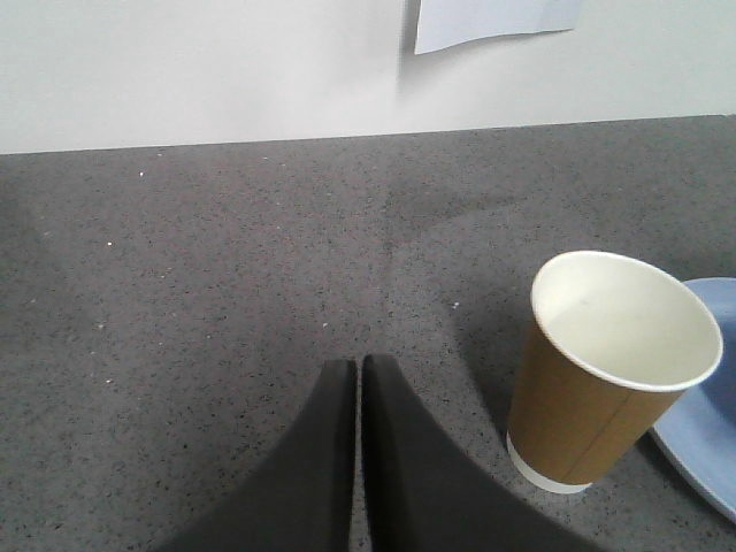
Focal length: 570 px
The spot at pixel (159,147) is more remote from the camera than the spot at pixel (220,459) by 10.3 in.
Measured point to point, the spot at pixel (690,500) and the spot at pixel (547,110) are 17.8 in apart.
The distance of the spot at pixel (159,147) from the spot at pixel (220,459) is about 14.8 in.
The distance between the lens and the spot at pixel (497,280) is 18.9 in.
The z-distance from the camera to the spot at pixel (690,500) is 13.7 in.
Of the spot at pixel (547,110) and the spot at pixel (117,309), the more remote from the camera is the spot at pixel (547,110).
